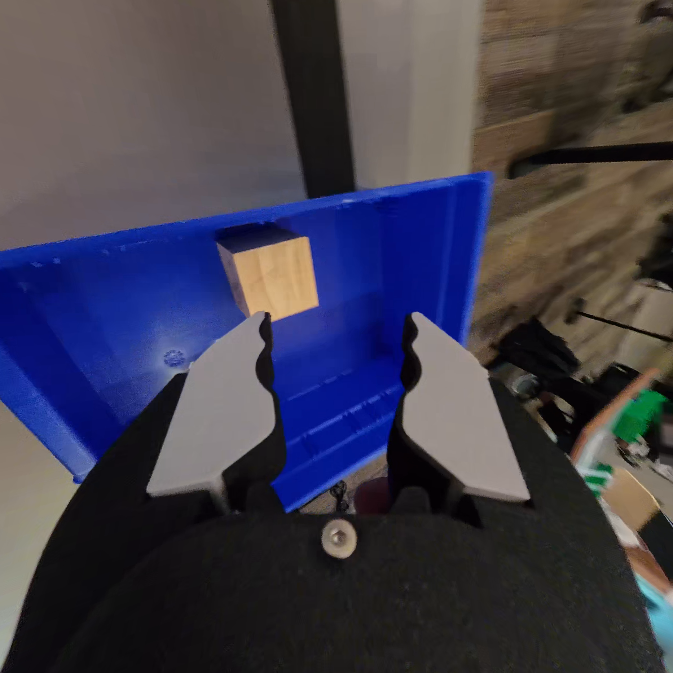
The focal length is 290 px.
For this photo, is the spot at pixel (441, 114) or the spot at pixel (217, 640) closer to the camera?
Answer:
spot at pixel (217, 640)
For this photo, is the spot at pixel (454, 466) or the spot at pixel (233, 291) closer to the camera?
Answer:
spot at pixel (454, 466)
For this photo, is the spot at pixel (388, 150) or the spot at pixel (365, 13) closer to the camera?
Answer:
spot at pixel (365, 13)
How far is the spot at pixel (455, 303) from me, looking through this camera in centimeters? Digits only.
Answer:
24.2
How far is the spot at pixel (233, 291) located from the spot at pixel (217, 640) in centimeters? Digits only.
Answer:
21.4
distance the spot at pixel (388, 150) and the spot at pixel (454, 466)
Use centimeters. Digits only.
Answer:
27.0
